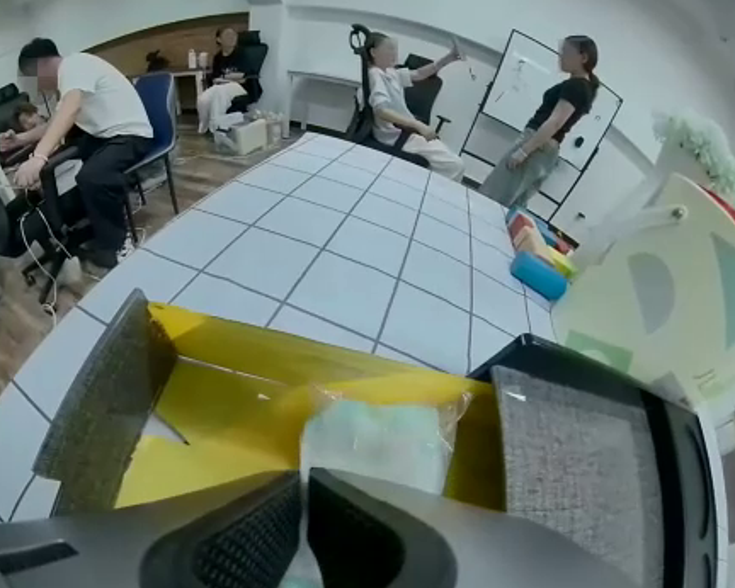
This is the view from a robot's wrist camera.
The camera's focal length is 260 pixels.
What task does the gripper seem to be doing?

Handling a plastic-wrapped item at a box

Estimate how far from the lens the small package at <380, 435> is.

4.7 inches

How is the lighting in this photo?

The room is brightly and fairly evenly lit.

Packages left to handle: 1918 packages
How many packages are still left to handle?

1918 packages

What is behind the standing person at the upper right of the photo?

It is a whiteboard on a dark-framed stand.

